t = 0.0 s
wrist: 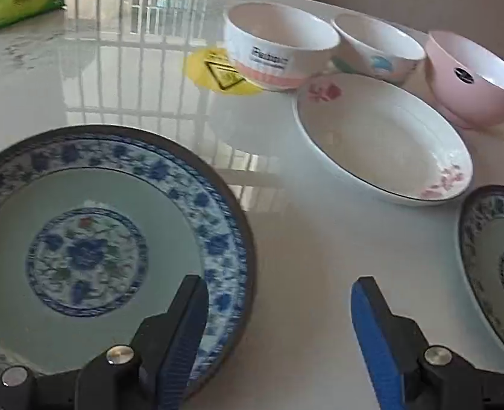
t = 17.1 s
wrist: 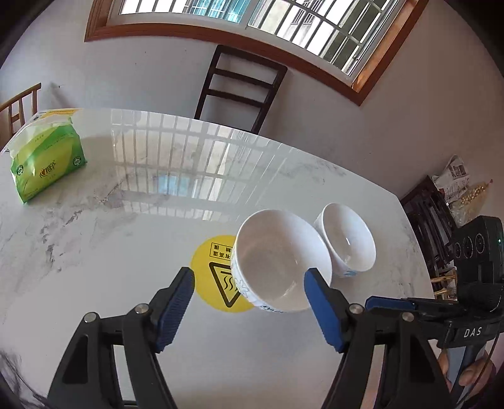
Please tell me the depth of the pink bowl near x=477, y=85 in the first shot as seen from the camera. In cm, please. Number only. 32.2
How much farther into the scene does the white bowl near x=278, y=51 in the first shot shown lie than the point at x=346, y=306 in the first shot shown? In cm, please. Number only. 8.2
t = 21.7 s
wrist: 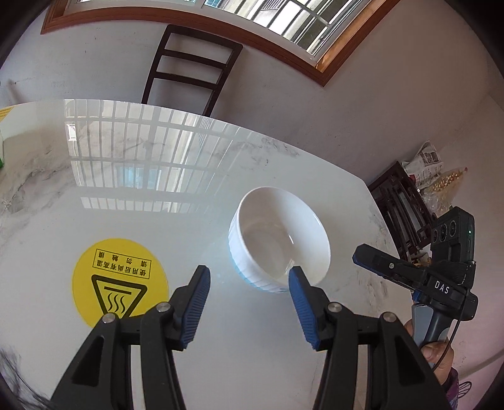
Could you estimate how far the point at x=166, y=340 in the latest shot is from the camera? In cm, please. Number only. 5.8
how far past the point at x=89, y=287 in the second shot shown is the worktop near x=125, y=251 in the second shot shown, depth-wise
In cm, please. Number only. 4.1
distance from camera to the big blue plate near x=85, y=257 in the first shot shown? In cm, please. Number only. 19.3
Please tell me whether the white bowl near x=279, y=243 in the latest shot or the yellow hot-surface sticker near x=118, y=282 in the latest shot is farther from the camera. white bowl
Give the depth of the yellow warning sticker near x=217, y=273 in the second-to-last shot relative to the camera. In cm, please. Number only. 21.8
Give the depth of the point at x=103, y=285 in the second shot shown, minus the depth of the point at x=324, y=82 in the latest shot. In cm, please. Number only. -65.4
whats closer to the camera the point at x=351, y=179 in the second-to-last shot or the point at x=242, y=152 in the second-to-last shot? point at x=242, y=152 in the second-to-last shot
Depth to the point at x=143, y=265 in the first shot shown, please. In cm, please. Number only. 19.9
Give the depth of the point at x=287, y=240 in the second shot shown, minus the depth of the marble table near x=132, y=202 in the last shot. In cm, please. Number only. 4.8
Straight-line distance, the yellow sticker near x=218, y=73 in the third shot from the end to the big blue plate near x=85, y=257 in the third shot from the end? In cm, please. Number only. 24.5
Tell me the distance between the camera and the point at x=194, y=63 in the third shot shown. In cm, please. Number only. 62.3
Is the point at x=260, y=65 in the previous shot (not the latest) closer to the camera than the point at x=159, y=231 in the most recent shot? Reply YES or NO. NO.
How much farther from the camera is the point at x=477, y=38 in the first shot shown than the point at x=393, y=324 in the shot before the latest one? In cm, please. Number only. 114.6
